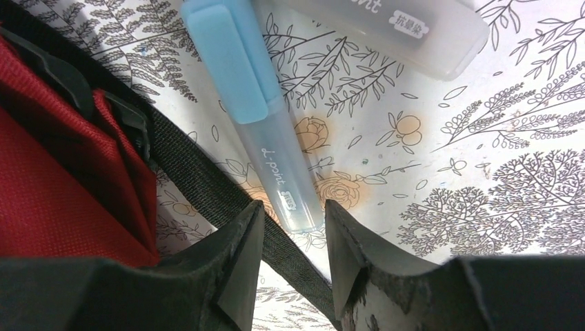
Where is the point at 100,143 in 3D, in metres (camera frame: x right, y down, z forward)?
(-0.076, -0.010, 0.116)

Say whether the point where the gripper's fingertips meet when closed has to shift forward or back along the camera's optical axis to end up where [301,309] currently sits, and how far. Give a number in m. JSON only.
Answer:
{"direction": "forward", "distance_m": 0.090}

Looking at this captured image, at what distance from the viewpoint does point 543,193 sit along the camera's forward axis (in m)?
0.153

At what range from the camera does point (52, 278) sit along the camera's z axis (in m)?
0.033

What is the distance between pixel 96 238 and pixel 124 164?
1.39 inches

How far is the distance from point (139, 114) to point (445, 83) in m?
0.125

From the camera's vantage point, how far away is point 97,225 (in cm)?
11.3

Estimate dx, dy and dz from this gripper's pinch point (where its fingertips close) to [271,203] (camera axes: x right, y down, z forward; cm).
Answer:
(-1.2, 0.1, 1.5)

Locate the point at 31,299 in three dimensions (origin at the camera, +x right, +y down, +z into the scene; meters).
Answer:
(-0.028, 0.014, 0.031)

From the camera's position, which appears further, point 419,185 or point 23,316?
point 419,185

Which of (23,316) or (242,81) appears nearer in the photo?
(23,316)

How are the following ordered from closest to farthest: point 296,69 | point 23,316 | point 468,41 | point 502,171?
point 23,316, point 468,41, point 296,69, point 502,171

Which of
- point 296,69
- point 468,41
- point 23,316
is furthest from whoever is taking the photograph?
point 296,69

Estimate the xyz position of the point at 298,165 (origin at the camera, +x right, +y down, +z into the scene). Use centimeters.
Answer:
(0.1, -0.1, 14.2)

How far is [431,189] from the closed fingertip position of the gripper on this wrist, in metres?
0.072

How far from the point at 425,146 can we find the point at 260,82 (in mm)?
82

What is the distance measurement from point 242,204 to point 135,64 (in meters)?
0.083

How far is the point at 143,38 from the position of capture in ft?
0.371

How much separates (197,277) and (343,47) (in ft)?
0.311

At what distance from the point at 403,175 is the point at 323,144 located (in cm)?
4.5

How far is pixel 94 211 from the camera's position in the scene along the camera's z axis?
0.375ft

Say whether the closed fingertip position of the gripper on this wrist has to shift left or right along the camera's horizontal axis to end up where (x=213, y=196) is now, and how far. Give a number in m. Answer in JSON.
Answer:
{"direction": "left", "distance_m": 0.043}

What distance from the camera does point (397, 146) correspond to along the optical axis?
0.139m

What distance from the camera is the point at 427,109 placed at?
0.127 m

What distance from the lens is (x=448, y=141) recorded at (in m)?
0.136

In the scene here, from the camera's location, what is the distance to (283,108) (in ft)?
0.401

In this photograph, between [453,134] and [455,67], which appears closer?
[455,67]
